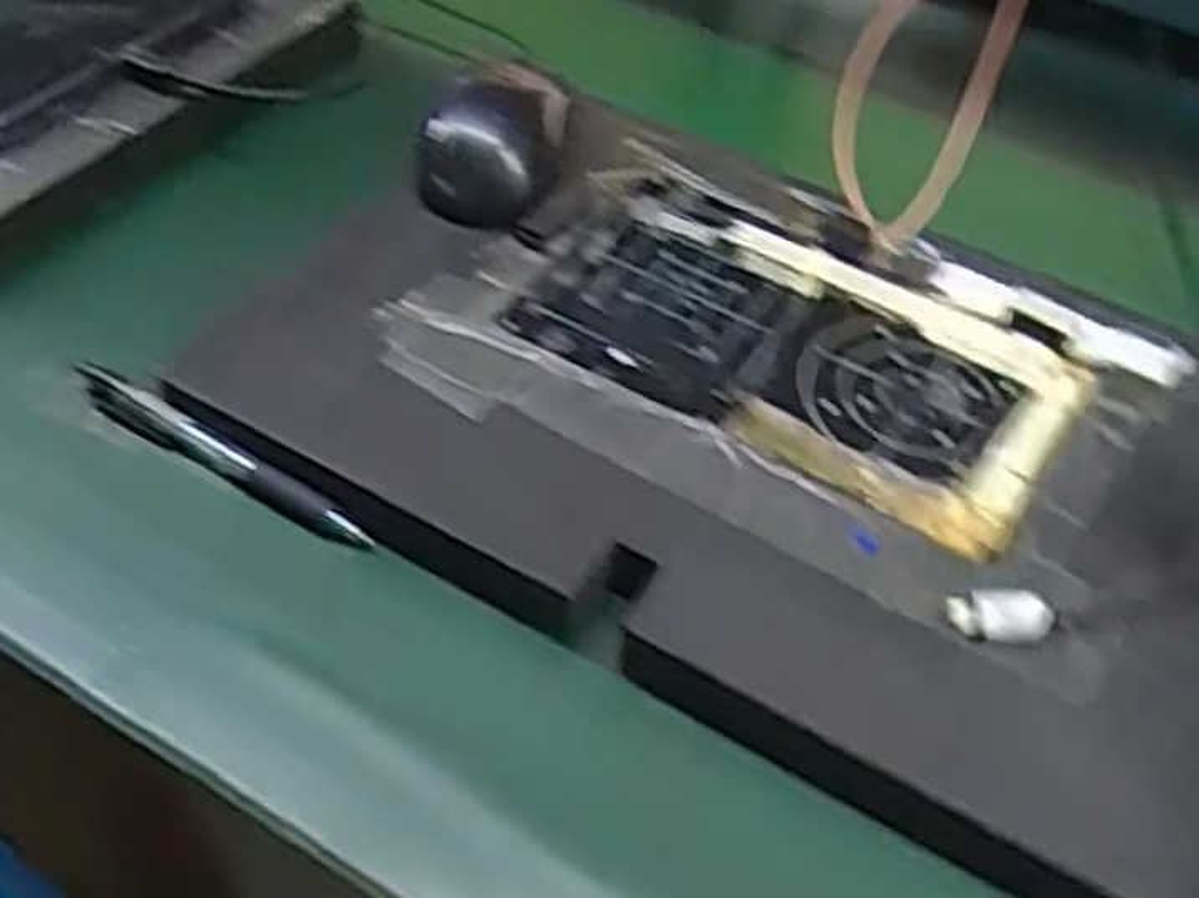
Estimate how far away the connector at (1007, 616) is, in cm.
41.7
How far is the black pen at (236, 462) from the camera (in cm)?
47.4
